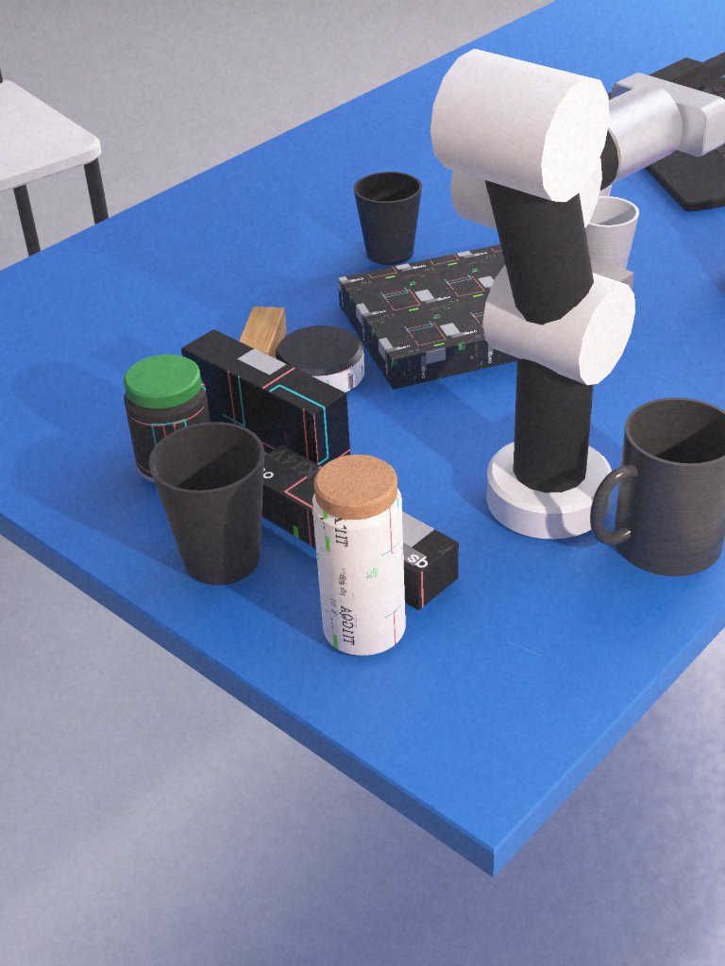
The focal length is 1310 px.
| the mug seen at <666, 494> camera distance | 0.99 meters |
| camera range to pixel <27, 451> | 1.20 meters |
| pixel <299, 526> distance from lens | 1.08 meters |
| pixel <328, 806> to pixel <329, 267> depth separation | 0.30 meters |
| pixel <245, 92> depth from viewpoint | 3.63 meters |
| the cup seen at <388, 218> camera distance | 1.39 meters |
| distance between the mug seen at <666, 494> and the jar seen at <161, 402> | 0.42 meters |
